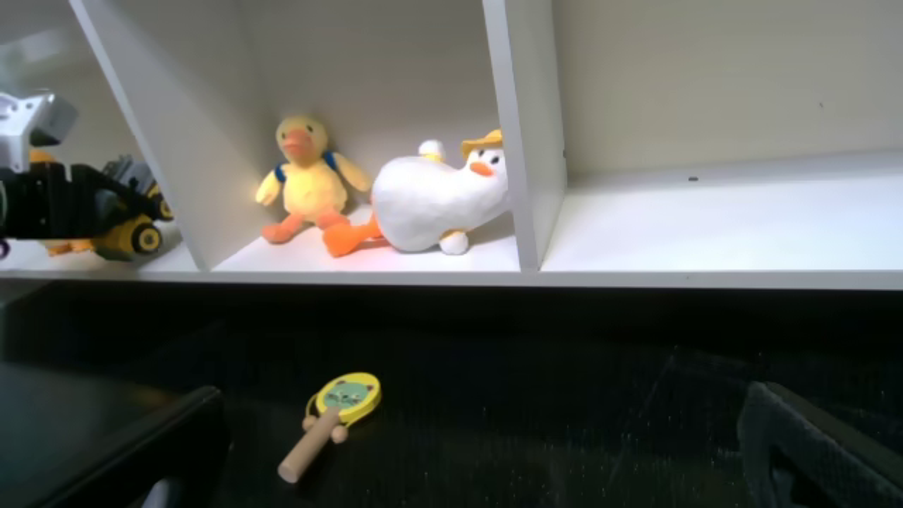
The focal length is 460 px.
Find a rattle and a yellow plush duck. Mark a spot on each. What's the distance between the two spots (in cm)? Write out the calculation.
Rattle: at (349, 395), depth ≈ 35.0 cm
Yellow plush duck: at (315, 192), depth ≈ 47.1 cm
Offset across the image ≈ 18.2 cm
Depth offset = 47.1 − 35.0 = 12.1 cm
Total distance = √(offset across the image² + depth offset²) = √(18.2² + 12.1²) = 21.9 cm
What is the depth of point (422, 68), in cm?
44.9
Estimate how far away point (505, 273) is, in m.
0.33
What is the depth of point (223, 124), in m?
0.45
